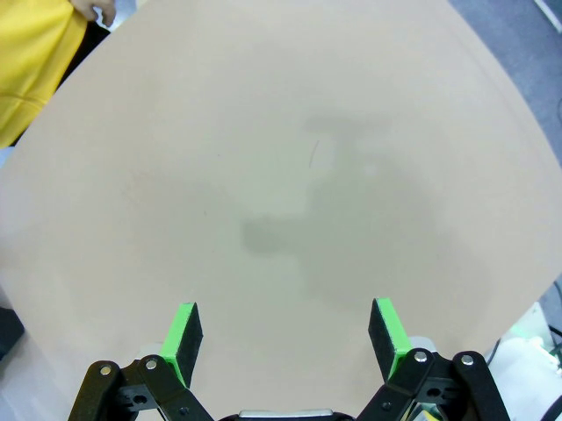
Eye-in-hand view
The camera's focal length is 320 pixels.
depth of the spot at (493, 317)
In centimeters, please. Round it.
31
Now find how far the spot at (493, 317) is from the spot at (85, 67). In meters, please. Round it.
0.58
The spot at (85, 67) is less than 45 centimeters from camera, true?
yep
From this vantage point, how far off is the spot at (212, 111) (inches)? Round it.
12
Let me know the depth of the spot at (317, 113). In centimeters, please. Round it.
30
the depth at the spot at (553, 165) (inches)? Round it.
11
